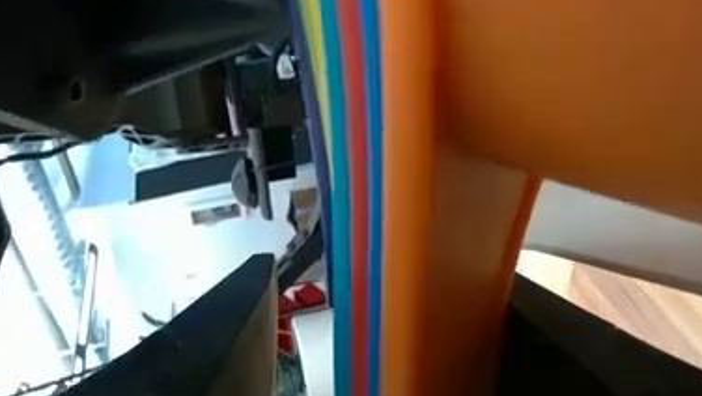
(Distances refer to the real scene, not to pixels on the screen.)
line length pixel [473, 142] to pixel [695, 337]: 129 mm
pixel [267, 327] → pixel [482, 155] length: 44 mm
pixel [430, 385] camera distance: 77 mm
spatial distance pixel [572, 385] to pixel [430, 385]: 16 mm
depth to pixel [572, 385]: 73 mm
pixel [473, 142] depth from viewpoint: 65 mm
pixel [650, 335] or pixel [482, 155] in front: Pixel [482, 155]
